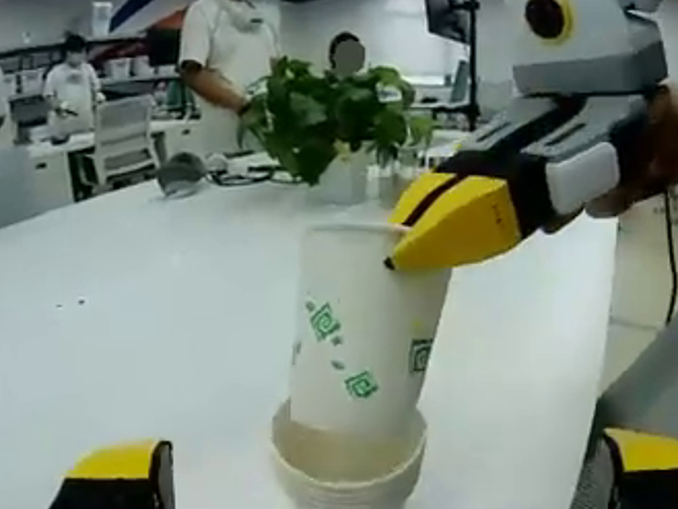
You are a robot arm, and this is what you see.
As the frame is displayed, does the white paper cup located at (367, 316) sit down or up from the potted plant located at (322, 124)? Return JSON.
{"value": "down"}
Does the white paper cup have a width below 2cm? Return JSON.
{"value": false}
i need to know: does the white paper cup go farther from the camera or closer to the camera when it's moved to the potted plant? Return JSON.
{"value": "farther"}
